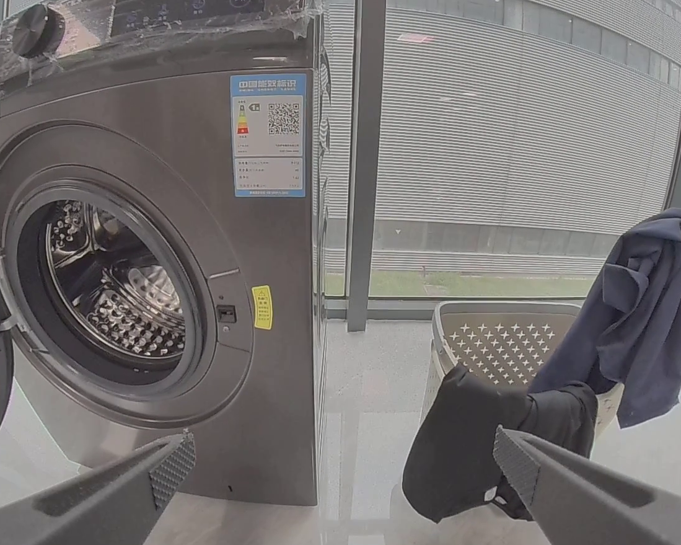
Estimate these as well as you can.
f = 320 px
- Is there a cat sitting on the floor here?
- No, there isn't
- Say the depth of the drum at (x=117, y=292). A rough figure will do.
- 66 centimeters.
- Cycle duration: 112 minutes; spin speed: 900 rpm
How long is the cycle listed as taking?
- The cycle is listed as taking 112 minutes.
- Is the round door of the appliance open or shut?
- Open
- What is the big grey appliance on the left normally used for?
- Washing clothes
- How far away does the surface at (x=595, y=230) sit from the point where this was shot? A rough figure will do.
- 116 centimeters.
